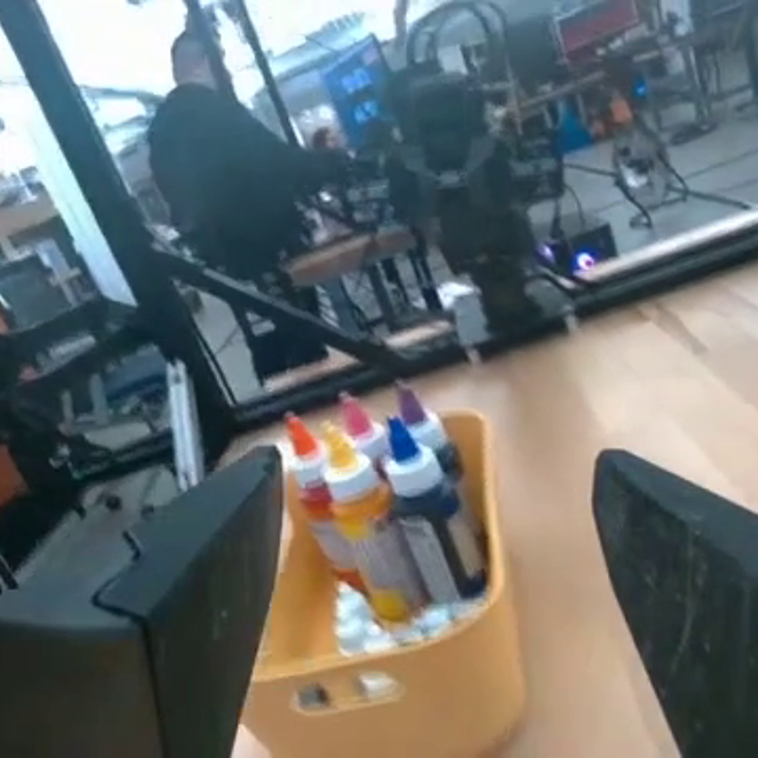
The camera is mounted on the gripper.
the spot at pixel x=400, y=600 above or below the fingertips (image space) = below
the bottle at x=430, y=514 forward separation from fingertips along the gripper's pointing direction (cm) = 20.8
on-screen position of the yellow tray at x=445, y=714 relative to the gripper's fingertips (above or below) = below
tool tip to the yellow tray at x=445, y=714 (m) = 0.198
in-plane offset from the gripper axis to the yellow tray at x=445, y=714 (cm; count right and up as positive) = 1.8, -16.3
